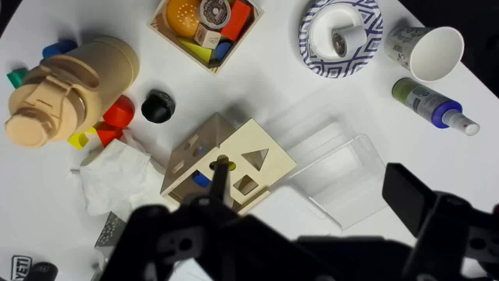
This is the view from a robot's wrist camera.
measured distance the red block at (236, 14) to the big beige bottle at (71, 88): 26.1 centimeters
